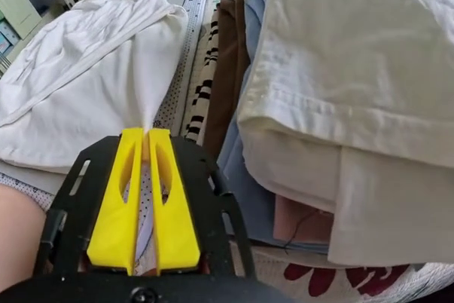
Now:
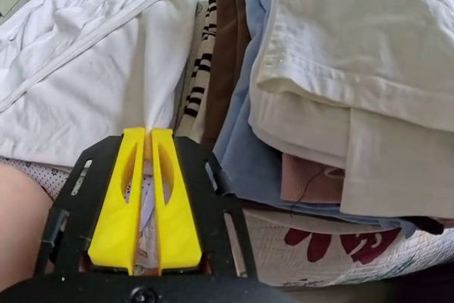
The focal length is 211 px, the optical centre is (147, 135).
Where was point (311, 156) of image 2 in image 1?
[298, 198]
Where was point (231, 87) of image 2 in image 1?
[229, 115]
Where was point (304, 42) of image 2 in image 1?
[291, 72]
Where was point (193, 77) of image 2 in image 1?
[194, 105]
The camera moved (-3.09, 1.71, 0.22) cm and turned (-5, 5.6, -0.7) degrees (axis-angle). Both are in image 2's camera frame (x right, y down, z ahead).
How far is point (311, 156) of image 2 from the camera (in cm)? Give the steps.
Same point in image 1: (298, 198)
Lens distortion: too large to triangulate
Estimated depth ≈ 12.6 cm
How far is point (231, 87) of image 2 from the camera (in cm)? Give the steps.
Same point in image 1: (229, 115)
Lens distortion: too large to triangulate
Estimated depth ≈ 27.0 cm
